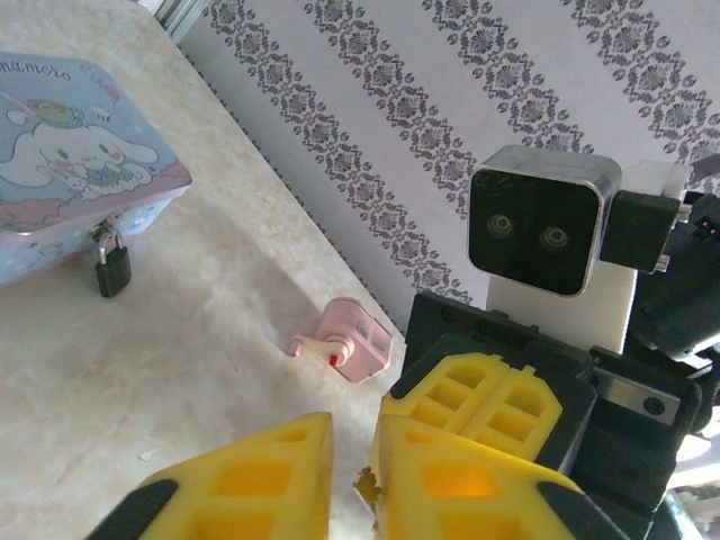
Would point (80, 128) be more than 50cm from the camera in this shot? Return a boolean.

False

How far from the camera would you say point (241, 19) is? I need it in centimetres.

It's roughly 69.7cm from the lens.

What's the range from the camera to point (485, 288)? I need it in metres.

0.715m from the camera.

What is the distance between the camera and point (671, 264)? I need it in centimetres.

Approximately 19.1cm.

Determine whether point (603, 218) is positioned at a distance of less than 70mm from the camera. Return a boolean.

False

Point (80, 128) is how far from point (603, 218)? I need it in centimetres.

My estimate is 33.4cm.

